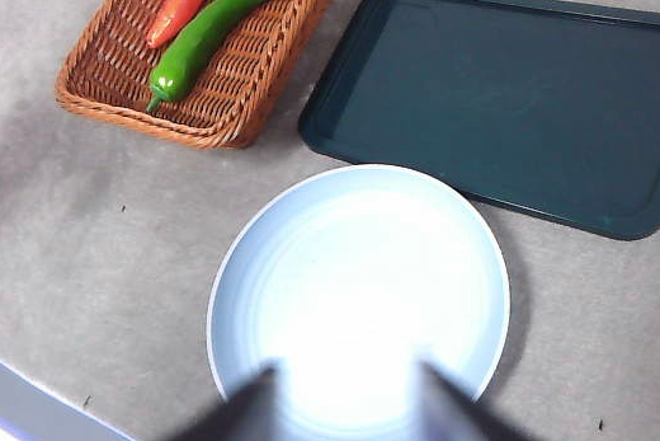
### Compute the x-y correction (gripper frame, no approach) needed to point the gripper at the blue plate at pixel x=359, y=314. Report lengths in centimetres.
right: 0.7 cm, down: 9.8 cm

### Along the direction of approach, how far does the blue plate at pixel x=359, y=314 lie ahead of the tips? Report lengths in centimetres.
roughly 23.7 cm

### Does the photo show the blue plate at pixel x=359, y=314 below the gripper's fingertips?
no

